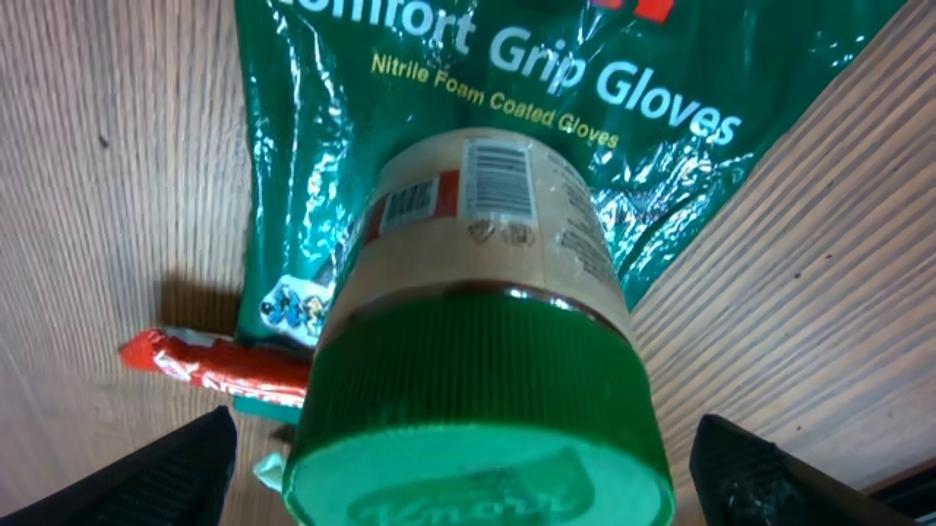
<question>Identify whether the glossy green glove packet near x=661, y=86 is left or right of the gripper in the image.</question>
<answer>Going by the photo, right.</answer>
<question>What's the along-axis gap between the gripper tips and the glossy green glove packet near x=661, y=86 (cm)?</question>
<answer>4.7 cm ahead.</answer>
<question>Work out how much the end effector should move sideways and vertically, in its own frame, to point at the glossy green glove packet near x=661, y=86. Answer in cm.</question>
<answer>Shift 4.7 cm right and 6.2 cm up.</answer>
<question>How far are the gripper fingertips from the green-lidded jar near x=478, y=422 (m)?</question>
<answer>roughly 0.035 m</answer>
